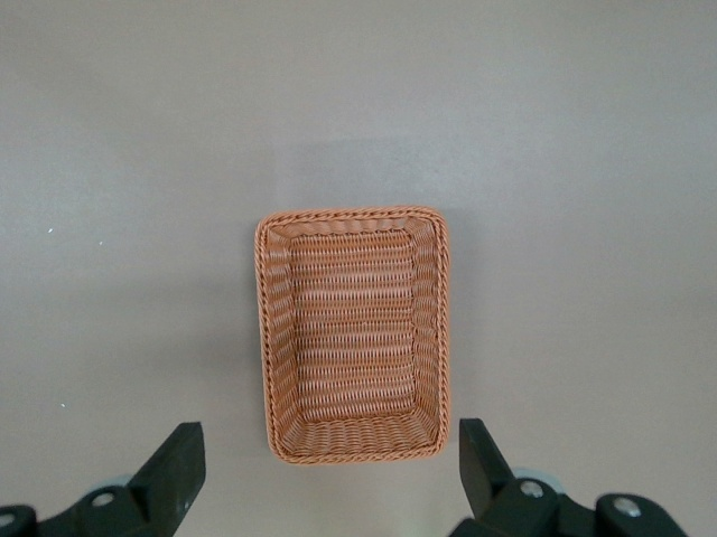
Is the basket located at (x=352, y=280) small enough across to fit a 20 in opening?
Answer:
Yes
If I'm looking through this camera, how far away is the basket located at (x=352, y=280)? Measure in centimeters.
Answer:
Around 60.5 cm
